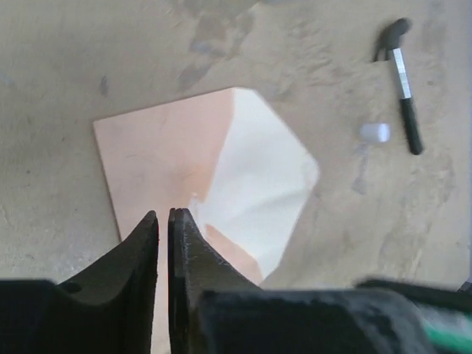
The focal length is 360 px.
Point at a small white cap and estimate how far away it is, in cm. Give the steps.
Position in the image: (375, 132)
Endpoints: (360, 133), (390, 133)
Size in pixels = 390 - 360 = 30 px
Real size ≈ 3.0 cm
Depth = focal length * real size / size in pixels = 360 * 3.0 / 30 = 36.0 cm
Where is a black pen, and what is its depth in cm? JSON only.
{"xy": [404, 88], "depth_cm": 41.8}
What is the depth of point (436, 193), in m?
0.523
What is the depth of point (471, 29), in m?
0.576
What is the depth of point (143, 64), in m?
0.225
